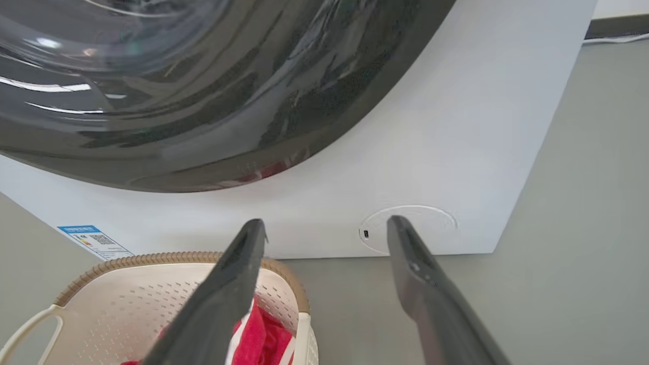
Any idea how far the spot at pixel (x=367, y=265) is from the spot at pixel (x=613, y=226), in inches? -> I'd say 12.9 in.
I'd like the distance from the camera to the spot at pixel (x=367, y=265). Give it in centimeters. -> About 42.5 cm from the camera.
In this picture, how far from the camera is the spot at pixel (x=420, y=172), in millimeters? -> Looks like 296 mm.
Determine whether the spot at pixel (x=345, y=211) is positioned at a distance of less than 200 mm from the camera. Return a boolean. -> false
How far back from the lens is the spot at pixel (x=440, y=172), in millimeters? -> About 295 mm.
